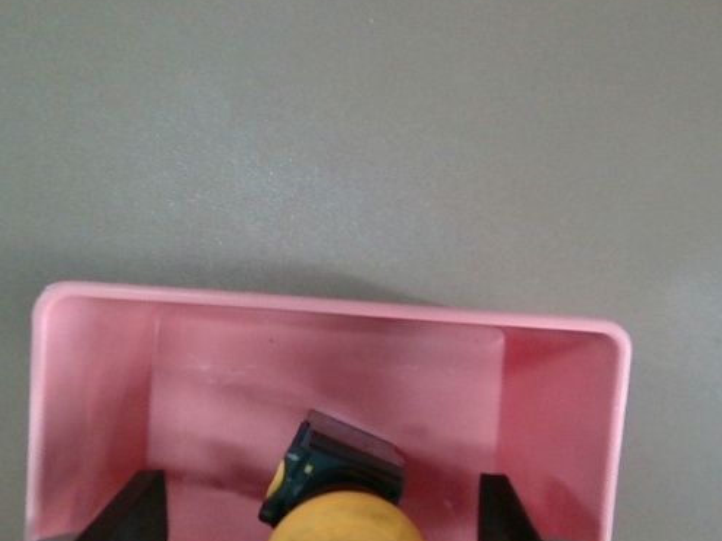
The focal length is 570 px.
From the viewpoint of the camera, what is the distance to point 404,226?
20.7 centimetres

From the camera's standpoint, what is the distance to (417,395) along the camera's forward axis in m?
0.207

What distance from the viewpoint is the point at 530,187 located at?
0.690 feet

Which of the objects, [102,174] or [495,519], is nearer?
[495,519]

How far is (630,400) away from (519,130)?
0.112 m

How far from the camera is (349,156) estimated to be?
20.5cm

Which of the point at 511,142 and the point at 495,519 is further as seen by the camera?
the point at 511,142

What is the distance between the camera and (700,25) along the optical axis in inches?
8.48

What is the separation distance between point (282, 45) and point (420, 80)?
51mm

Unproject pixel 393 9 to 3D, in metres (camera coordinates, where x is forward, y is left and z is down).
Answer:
(0.205, -0.012, -0.094)

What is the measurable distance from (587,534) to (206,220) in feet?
0.507

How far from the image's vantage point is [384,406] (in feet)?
0.675

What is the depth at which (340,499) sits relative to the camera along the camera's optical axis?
5.11 inches

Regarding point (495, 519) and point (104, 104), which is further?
point (104, 104)

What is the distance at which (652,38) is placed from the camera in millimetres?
214

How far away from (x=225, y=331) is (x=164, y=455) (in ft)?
0.162

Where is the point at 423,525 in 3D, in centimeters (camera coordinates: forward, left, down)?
(20.8, -2.3, 9.5)

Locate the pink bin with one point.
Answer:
(333, 317)
